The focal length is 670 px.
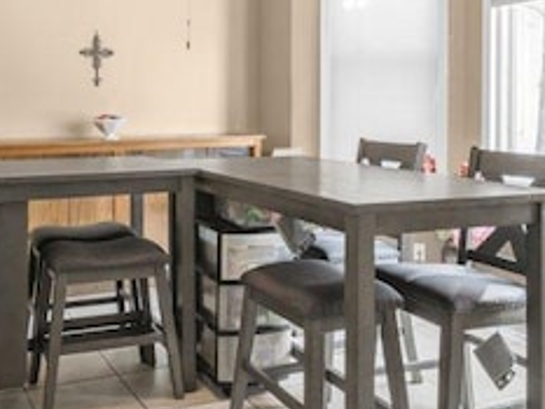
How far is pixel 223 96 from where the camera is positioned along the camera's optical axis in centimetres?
505

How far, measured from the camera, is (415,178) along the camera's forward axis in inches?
96.1

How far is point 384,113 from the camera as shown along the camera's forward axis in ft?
15.2

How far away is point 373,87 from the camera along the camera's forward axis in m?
4.66

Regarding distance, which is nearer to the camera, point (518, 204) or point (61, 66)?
point (518, 204)

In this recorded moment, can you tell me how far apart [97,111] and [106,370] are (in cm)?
212

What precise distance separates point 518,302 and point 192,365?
4.23ft

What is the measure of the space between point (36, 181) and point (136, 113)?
2.41 m

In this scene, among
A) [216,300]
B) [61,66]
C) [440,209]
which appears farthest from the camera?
[61,66]

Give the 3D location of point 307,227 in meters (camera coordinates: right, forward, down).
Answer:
(0.13, 3.02, 0.08)

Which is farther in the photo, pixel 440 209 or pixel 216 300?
pixel 216 300

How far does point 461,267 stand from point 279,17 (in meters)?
2.84

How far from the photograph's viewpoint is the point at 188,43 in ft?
15.9

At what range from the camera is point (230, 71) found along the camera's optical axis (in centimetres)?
505

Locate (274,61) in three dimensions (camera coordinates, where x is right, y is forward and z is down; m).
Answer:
(0.00, 4.94, -1.07)

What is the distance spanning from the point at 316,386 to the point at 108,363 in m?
1.38

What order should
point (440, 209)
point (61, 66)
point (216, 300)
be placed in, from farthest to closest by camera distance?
point (61, 66)
point (216, 300)
point (440, 209)

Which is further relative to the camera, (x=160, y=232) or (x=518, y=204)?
(x=160, y=232)

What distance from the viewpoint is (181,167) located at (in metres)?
2.73

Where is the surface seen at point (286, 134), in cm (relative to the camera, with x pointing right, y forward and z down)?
(8, 483, -52)

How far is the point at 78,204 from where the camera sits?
413 cm

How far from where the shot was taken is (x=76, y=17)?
4.39 m

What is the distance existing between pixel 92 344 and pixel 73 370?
45cm
